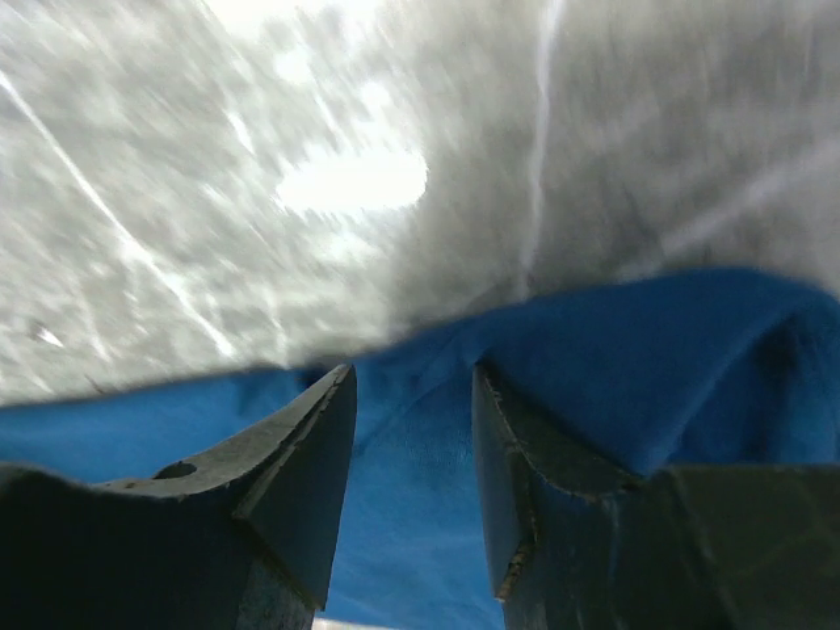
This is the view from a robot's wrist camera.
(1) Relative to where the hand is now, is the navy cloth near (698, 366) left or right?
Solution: right
